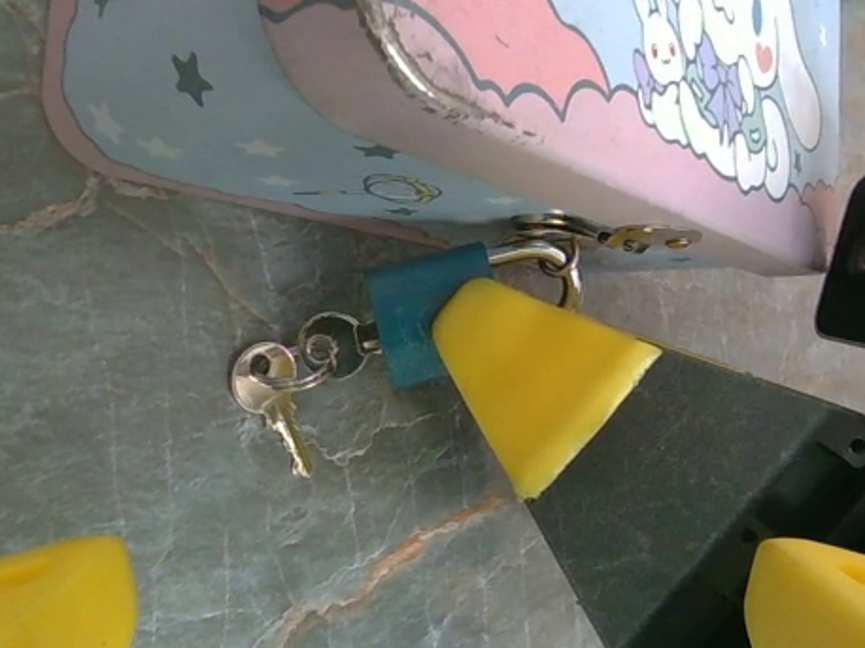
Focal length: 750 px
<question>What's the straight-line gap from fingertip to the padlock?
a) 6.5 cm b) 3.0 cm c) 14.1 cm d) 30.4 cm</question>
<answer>a</answer>
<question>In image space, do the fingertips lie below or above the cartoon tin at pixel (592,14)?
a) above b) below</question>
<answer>b</answer>
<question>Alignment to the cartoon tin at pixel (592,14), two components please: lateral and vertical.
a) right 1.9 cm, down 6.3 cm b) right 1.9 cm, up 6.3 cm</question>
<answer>b</answer>
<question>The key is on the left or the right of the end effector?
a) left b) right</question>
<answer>a</answer>
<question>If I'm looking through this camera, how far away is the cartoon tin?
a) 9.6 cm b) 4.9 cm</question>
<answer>a</answer>
